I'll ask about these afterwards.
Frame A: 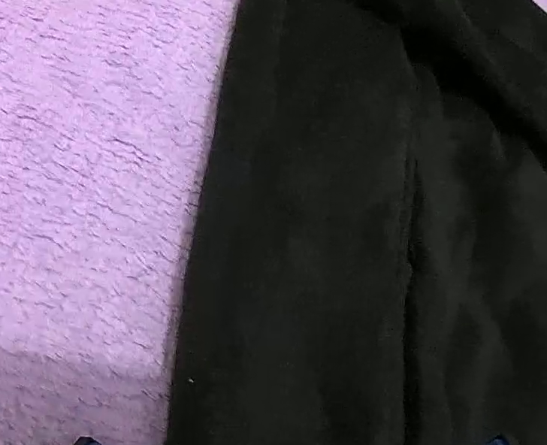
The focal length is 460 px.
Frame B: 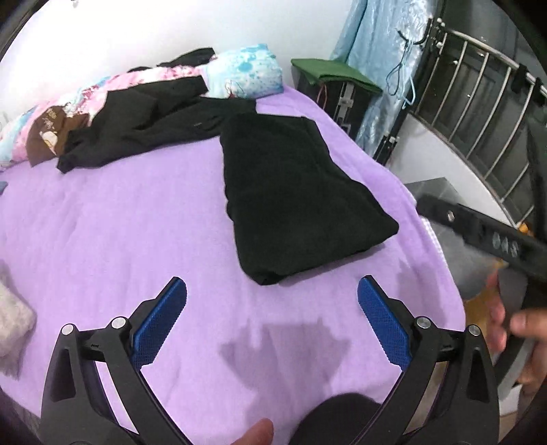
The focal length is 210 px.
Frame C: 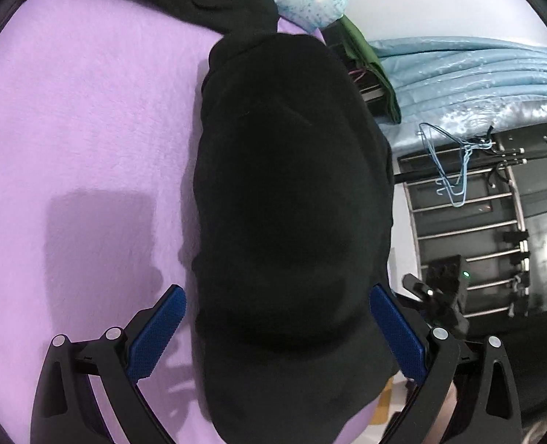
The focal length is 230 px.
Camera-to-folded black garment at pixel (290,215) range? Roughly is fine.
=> 6 inches
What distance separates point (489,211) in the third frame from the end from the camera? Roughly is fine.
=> 9 inches
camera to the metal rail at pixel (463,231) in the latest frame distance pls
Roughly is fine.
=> 30 inches
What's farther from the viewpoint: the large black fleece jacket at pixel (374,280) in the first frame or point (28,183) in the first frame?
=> the large black fleece jacket at pixel (374,280) in the first frame
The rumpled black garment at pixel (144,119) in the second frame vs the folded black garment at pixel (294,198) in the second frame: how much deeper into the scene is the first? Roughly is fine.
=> 9 inches
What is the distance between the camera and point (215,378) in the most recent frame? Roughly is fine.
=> 5 inches
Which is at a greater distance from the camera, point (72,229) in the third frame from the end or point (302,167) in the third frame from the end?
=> point (302,167) in the third frame from the end
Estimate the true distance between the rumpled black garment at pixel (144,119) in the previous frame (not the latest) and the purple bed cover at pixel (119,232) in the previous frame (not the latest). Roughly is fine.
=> 16 inches
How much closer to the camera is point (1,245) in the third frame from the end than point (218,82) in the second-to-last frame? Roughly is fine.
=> 25 inches
